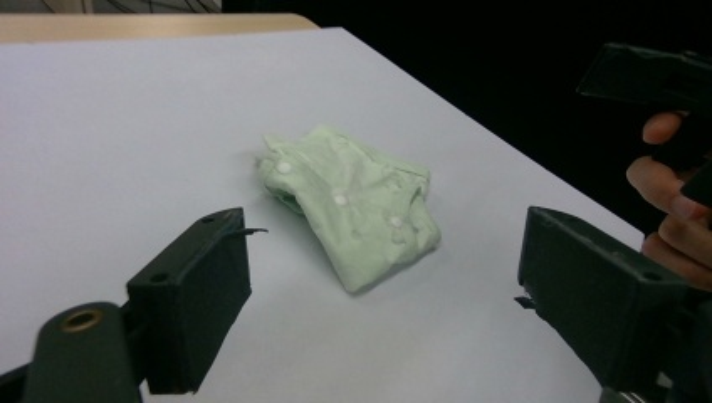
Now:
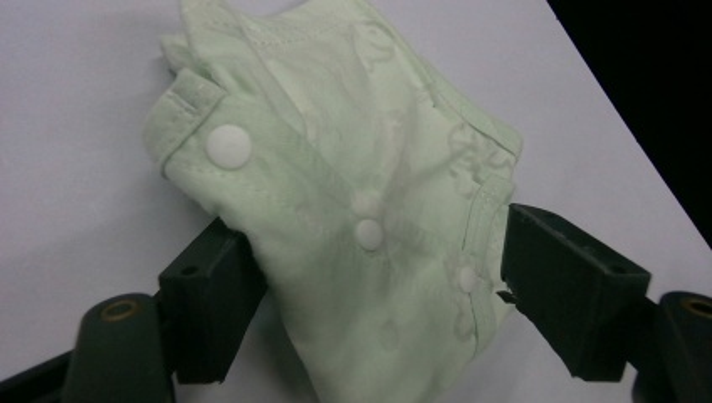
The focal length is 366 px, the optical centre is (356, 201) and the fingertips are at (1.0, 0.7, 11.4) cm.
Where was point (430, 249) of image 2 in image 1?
[374, 209]
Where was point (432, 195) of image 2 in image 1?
[374, 192]
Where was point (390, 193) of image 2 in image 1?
[350, 188]
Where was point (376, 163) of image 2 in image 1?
[342, 179]
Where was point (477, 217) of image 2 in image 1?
[401, 200]
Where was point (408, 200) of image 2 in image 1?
[361, 193]
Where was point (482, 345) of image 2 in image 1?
[411, 249]
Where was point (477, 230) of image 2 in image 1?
[401, 205]
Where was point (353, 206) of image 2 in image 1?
[333, 191]
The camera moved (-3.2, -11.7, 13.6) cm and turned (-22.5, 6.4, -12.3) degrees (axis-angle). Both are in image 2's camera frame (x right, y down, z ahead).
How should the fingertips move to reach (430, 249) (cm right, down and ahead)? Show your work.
In image 1: (374, 209)
Lens distortion: small
Without the rotation = (374, 209) rotated by (22.5, -6.4, 12.3) degrees = (347, 59)
Shift in y = 59 - 249 = -190 px
Pixels from centre = 59 - 201 = -142 px
Depth = (focal length · move down - pixels from centre · move ahead) / shift = (366 · (-11.7) - (-142) · 13.6) / (-190) = (-4282.2 - (-1931.2)) / (-190) = -2351 / (-190) = 12.4 cm
Right of the camera = (x - centre x) · depth / focal length = (430 - 356) · 12.4 / 366 = 2.5 cm
Down from the camera = (y - centre y) · depth / focal length = (249 - 201) · 12.4 / 366 = 1.6 cm
Offset = (right, down, depth) - fingertips = (2.5, 1.6, 12.4) - (1.0, 0.7, 11.4) = (1.5, 0.9, 1.0) cm
Between the fingers? maybe
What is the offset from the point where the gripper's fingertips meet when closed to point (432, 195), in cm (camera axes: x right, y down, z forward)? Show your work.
In image 1: (374, 192)
Lens distortion: small
Without the rotation = (374, 192) rotated by (22.5, -6.4, 12.3) degrees = (351, 40)
Shift in y = 40 - 195 = -155 px
Pixels from centre = 40 - 201 = -161 px
Depth = (focal length · move down - pixels from centre · move ahead) / shift = (366 · (-11.7) - (-161) · 13.6) / (-155) = (-4282.2 - (-2189.6)) / (-155) = -2092.6 / (-155) = 13.5 cm
Right of the camera = (x - centre x) · depth / focal length = (432 - 356) · 13.5 / 366 = 2.8 cm
Down from the camera = (y - centre y) · depth / focal length = (195 - 201) · 13.5 / 366 = -0.2 cm
Offset = (right, down, depth) - fingertips = (2.8, -0.2, 13.5) - (1.0, 0.7, 11.4) = (1.8, -0.9, 2.1) cm
Between the fingers? no
